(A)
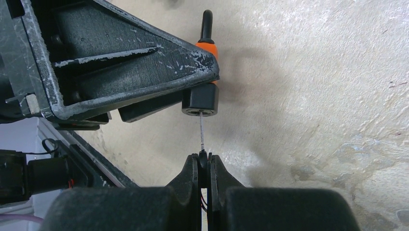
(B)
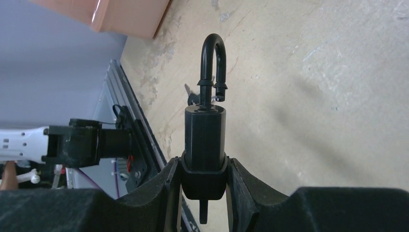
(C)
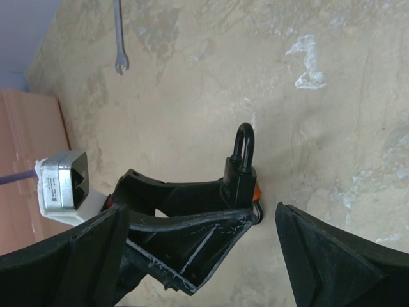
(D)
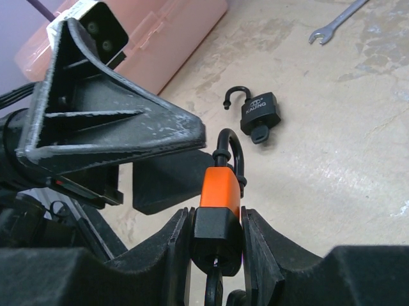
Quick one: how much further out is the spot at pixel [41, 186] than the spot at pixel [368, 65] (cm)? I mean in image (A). ~24.2 cm
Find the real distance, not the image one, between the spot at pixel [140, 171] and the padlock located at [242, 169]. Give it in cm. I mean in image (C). ~30.7 cm
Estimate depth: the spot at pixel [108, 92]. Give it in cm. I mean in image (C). ~54.9 cm
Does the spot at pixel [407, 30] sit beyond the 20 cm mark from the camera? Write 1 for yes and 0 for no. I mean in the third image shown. 1
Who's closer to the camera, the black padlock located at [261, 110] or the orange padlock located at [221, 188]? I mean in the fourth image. The orange padlock
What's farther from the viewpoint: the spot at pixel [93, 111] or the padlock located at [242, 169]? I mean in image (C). The spot at pixel [93, 111]
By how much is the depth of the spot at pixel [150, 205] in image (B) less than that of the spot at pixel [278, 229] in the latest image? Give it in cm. 26.3 cm
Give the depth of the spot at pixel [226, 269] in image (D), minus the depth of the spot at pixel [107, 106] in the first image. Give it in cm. 2.4 cm
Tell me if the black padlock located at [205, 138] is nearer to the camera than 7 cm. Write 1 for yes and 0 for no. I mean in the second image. 0
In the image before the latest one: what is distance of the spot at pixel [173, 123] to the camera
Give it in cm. ~43.7 cm
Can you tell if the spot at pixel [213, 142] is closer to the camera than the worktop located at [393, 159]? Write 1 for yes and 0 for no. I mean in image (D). 0
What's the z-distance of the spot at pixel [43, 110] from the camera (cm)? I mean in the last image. ~14.4 cm
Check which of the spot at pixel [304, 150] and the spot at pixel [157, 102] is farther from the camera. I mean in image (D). The spot at pixel [304, 150]
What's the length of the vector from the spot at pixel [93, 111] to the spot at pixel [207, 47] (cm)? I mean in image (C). ~32.3 cm
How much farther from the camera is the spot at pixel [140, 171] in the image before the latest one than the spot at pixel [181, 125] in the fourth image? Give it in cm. 37.0 cm
